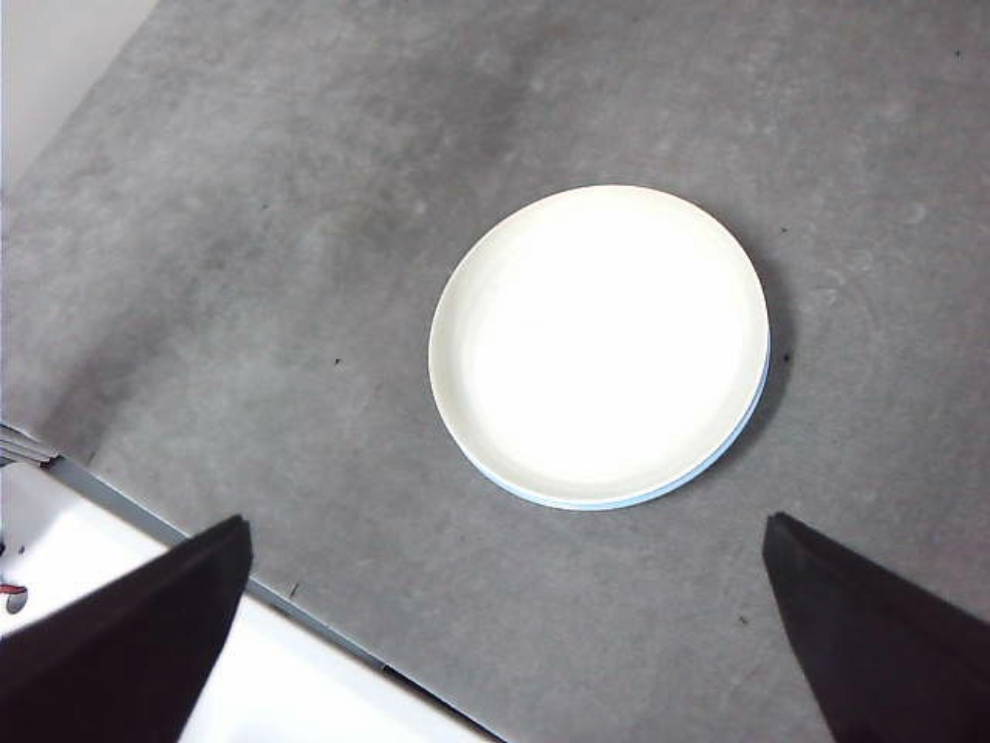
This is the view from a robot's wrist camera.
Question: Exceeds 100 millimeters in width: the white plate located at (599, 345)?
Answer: yes

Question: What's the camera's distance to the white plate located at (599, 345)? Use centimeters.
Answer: about 43.7 centimeters

